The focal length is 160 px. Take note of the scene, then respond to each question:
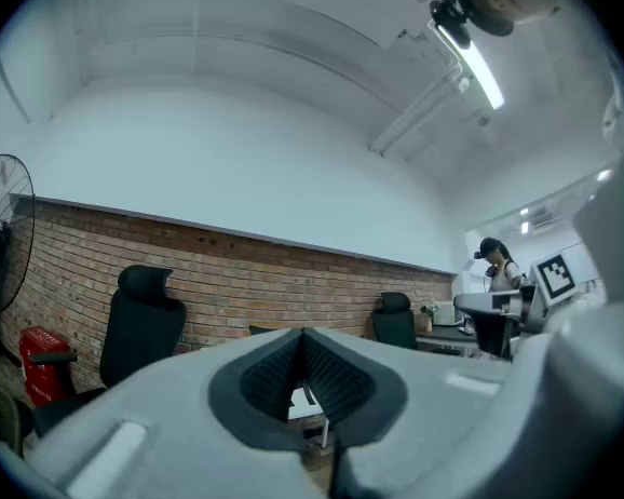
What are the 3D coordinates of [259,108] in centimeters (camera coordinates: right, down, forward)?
(-44.0, -123.6, 111.9)

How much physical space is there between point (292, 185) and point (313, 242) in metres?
0.42

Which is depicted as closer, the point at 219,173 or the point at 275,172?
the point at 219,173

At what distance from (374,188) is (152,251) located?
5.974ft

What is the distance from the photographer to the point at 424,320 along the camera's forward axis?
1588 mm

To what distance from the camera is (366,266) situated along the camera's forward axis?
1.38 metres

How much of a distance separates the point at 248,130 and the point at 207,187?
1.967 feet

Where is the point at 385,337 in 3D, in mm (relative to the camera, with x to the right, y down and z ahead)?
(568, 667, 1100)

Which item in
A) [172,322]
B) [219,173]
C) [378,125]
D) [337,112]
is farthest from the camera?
[378,125]

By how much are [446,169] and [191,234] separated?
11.841 ft

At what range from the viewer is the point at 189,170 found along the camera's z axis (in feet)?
2.55

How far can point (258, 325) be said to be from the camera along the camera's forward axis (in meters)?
0.89

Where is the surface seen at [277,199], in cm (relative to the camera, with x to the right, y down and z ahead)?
(-21.4, -32.1, 99.8)

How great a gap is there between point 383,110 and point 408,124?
35.7 centimetres

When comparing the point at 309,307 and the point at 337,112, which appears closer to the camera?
the point at 309,307

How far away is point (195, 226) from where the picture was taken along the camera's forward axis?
2.591 feet

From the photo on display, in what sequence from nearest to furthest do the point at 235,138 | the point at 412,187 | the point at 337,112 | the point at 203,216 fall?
the point at 203,216 < the point at 235,138 < the point at 337,112 < the point at 412,187

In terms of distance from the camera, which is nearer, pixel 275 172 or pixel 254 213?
pixel 254 213

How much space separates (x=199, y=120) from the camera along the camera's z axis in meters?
0.86

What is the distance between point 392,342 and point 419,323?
730 mm

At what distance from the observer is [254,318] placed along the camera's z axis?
887 millimetres

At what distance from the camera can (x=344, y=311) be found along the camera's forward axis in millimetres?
1170

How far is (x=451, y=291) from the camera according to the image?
211.8 cm
